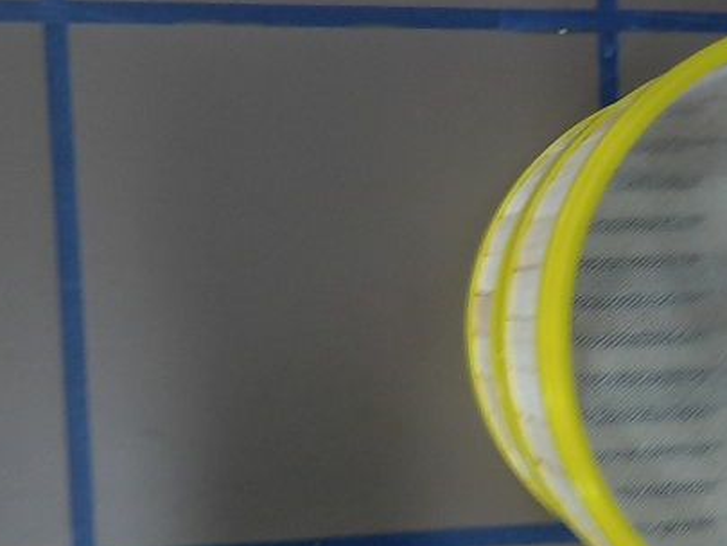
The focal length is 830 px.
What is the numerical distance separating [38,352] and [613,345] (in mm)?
234

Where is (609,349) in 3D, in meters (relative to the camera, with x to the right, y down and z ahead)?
(0.091, 0.028, 0.301)

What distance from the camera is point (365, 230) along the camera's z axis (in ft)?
1.212

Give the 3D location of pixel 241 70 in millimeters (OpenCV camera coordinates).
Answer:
(-53, -88, 368)

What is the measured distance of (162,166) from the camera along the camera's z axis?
1.192 feet

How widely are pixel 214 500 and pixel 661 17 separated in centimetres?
30.0

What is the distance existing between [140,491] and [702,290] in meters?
0.244

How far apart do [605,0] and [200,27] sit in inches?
7.27

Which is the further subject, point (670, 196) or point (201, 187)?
point (201, 187)

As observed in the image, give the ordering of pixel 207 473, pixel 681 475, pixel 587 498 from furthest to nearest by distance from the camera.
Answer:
1. pixel 207 473
2. pixel 681 475
3. pixel 587 498

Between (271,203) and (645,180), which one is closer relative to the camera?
(645,180)

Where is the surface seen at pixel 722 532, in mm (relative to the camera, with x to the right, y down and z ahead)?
(132, 95, 295)

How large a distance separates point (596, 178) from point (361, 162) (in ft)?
0.434

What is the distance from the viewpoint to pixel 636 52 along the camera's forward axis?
386mm

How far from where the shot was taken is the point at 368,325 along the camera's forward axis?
36.8 cm

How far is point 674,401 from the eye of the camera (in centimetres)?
30.3

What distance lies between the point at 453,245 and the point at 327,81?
9.1 cm

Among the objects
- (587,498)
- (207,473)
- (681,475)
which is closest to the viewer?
(587,498)

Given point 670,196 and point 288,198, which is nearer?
point 670,196

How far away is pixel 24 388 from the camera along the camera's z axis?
1.161 feet

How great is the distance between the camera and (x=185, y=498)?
1.173 ft

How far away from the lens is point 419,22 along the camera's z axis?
0.376 meters

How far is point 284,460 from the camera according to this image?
0.362m
